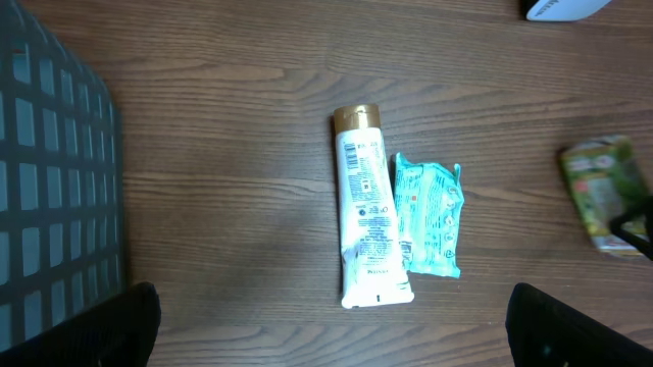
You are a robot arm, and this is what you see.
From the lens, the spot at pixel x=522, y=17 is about 406 mm away.
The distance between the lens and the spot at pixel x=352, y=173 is 334 mm.
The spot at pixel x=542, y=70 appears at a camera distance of 406 mm.
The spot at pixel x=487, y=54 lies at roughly 398 mm from the camera.
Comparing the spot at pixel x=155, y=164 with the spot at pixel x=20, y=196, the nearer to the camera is the spot at pixel x=20, y=196.
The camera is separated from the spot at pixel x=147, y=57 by 350 mm.
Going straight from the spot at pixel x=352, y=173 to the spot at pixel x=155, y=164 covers 207 mm.
